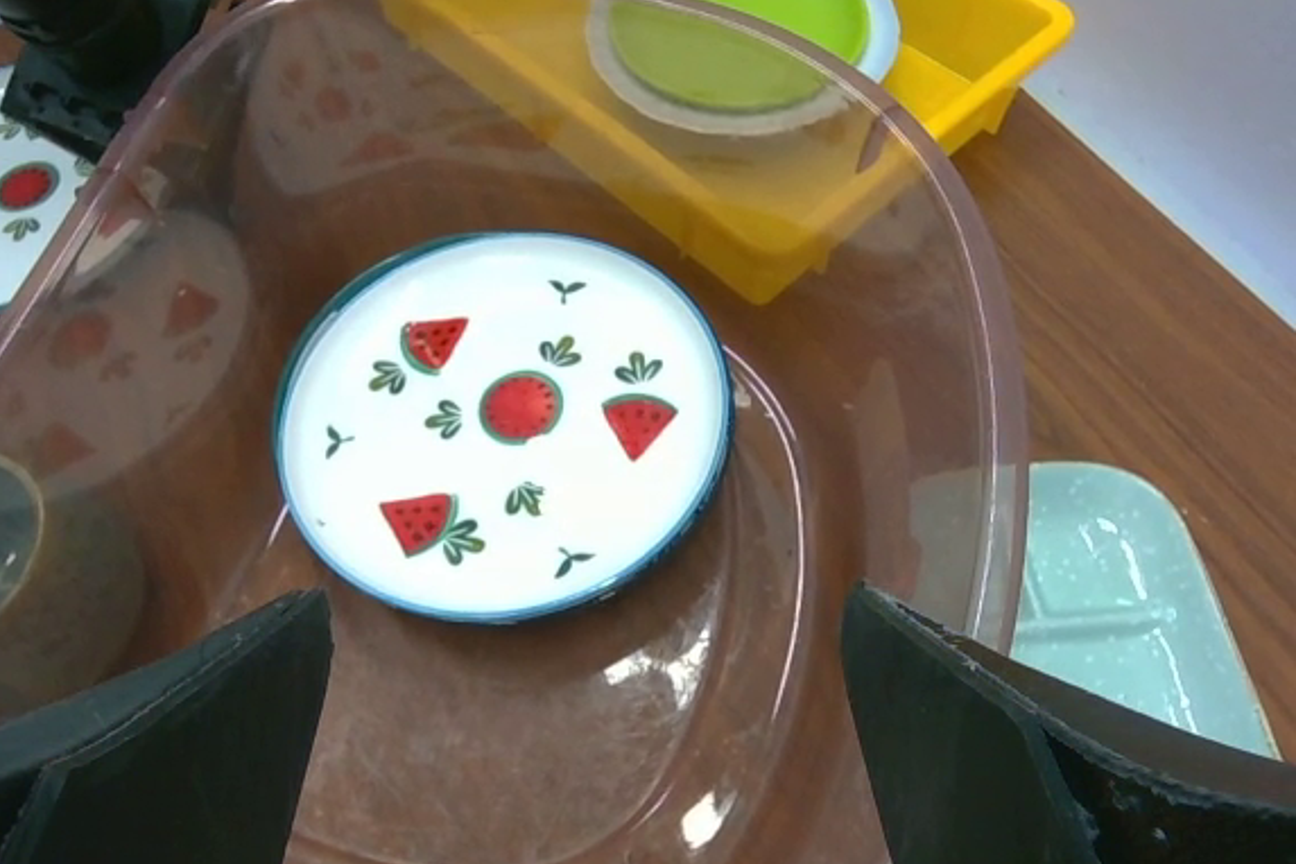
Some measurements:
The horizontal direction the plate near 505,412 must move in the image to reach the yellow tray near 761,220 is right.
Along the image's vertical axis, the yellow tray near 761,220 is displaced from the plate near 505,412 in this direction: up.
